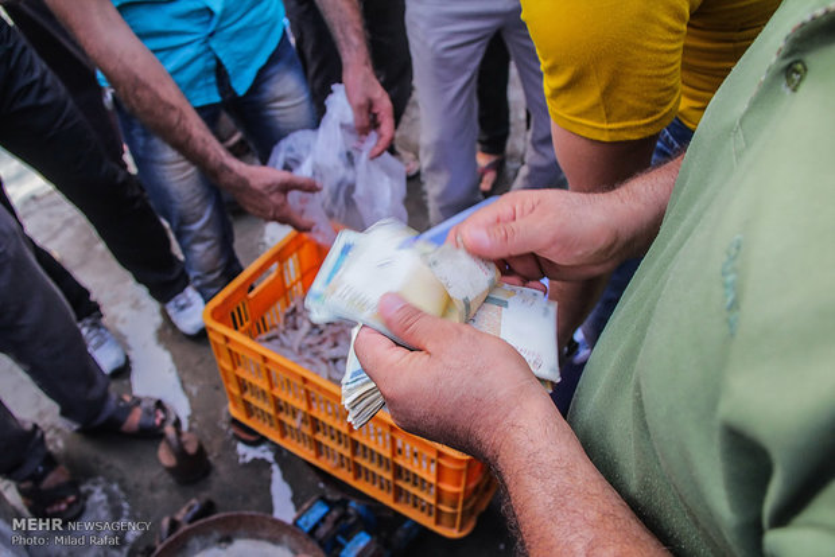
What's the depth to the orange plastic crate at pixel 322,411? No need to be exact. 110 cm
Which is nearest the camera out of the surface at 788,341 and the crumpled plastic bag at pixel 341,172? the surface at 788,341
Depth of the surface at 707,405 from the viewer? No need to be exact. 53 cm
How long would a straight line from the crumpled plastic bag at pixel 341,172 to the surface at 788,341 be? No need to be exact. 97 cm
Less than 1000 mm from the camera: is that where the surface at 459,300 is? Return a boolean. true
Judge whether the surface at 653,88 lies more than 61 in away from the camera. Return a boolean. false
